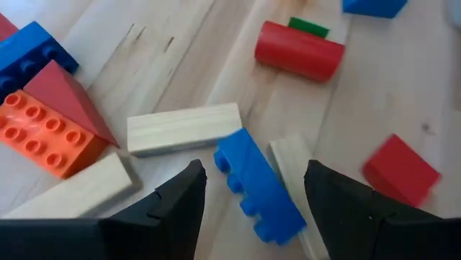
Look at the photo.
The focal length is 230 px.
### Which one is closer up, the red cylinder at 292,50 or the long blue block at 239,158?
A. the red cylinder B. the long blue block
B. the long blue block

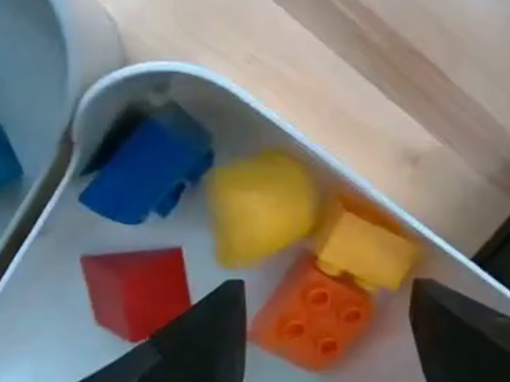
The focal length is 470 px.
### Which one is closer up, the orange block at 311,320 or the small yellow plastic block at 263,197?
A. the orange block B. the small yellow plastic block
B. the small yellow plastic block

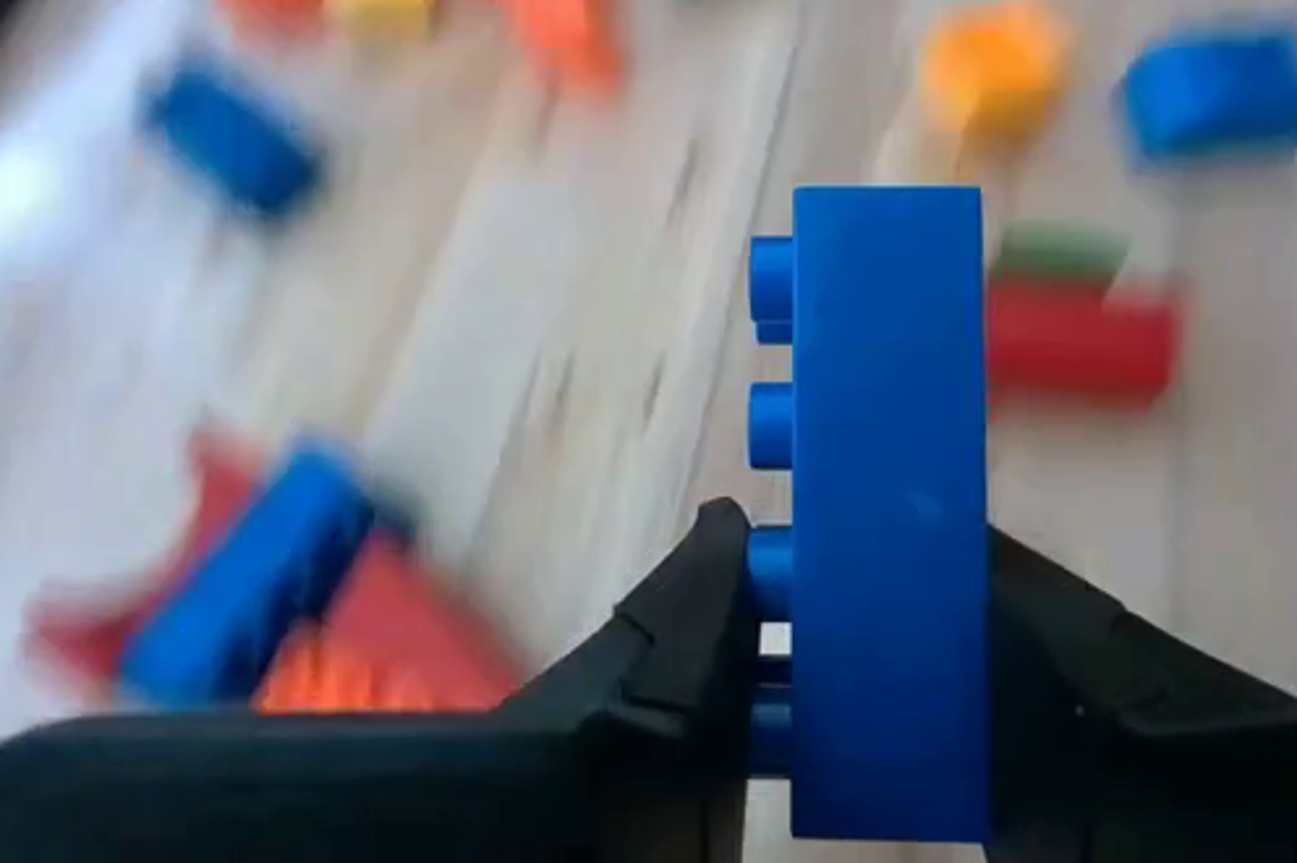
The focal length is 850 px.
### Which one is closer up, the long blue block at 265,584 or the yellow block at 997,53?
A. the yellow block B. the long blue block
B. the long blue block

